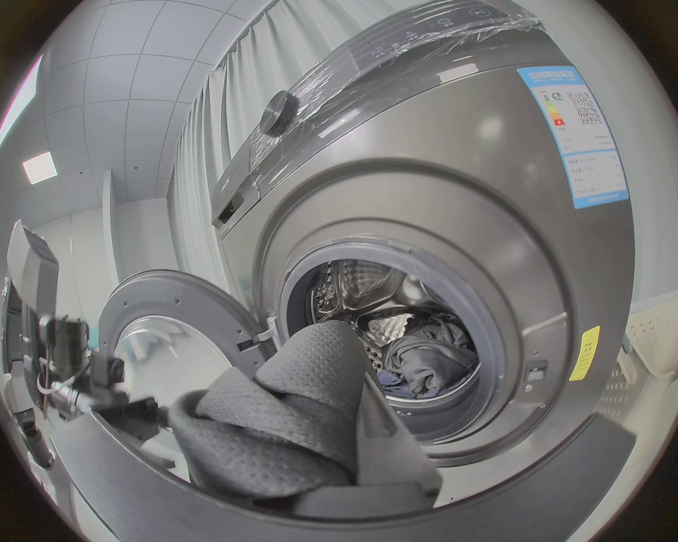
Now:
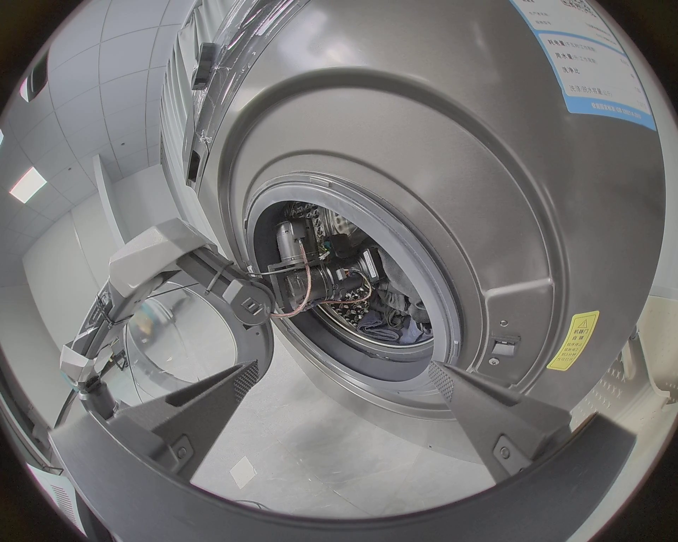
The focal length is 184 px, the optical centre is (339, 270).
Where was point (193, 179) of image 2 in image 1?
[223, 220]
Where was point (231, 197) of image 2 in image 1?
[270, 247]
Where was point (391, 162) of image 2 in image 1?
[462, 239]
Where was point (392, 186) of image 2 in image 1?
[460, 256]
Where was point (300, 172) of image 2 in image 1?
[373, 236]
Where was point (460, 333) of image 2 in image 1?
[504, 369]
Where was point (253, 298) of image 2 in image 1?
moved
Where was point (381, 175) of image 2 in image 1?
[451, 247]
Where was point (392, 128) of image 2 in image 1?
[466, 215]
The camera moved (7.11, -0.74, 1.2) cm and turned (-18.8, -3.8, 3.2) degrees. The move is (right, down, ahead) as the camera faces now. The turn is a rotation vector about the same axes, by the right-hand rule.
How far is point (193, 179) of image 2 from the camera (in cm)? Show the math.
In image 1: (223, 220)
Lens distortion: too large to triangulate
Depth ≈ 28.8 cm
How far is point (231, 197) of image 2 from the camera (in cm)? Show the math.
In image 1: (270, 247)
Lens distortion: too large to triangulate
Depth ≈ 23.7 cm
